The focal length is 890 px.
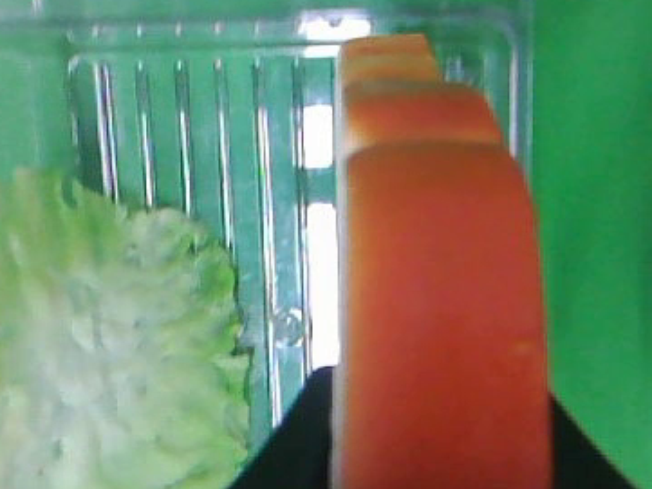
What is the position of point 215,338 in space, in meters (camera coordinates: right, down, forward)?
(-0.032, 0.027, 0.269)

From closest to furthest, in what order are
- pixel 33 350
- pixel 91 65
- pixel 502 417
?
pixel 502 417
pixel 33 350
pixel 91 65

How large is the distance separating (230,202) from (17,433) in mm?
81

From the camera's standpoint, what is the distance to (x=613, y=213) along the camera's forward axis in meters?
0.248

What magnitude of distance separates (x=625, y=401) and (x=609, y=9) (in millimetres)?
114

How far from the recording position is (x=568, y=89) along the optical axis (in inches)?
9.53

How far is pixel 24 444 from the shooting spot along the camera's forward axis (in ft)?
0.784

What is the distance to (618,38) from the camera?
237 millimetres

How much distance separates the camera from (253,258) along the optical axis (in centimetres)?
26.6

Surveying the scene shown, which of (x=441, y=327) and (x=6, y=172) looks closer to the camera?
(x=441, y=327)

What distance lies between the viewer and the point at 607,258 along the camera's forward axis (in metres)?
0.251

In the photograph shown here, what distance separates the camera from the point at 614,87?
0.240m

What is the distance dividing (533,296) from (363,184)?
0.019m

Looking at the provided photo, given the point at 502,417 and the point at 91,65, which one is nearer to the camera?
the point at 502,417

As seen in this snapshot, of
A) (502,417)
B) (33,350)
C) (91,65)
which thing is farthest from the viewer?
(91,65)

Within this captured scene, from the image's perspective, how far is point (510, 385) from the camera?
0.078m

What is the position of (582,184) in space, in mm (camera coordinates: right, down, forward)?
(73, -17, 247)

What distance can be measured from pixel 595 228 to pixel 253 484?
18.3 cm

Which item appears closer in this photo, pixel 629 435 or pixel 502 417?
pixel 502 417

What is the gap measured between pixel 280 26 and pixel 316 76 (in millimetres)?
17

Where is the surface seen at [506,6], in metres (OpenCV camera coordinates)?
(0.050, -0.066, 0.239)

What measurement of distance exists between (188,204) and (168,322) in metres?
0.035

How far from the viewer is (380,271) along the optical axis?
0.258 ft
